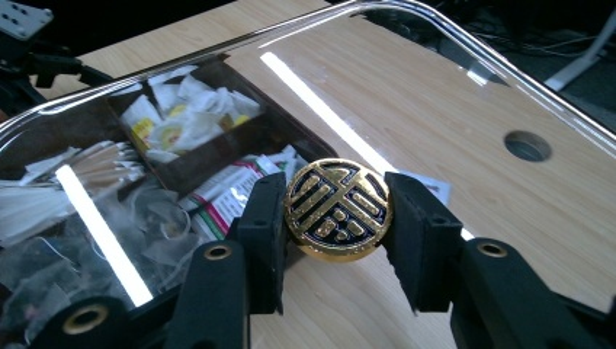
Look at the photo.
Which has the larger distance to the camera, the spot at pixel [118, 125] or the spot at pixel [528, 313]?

The spot at pixel [118, 125]

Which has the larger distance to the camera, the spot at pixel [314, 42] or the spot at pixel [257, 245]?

The spot at pixel [314, 42]

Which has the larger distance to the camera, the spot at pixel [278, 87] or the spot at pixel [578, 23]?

The spot at pixel [578, 23]

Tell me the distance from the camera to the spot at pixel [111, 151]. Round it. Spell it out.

Thirty-one centimetres

